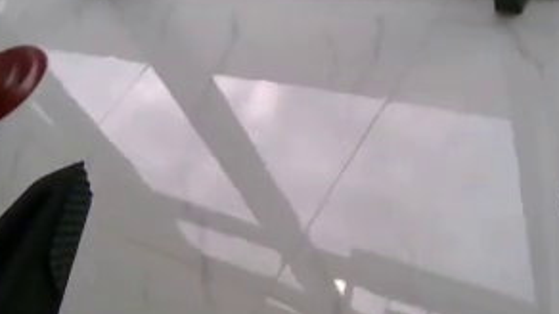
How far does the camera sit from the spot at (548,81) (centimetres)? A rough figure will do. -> 113 cm from the camera.
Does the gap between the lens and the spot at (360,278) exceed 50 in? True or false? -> False
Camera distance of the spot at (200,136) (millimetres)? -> I'd say 1404 mm.
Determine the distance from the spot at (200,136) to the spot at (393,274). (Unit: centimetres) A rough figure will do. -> 58 cm
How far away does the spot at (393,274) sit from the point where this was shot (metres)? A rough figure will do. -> The depth is 1.03 m.
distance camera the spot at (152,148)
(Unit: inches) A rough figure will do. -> Depth: 57 in.
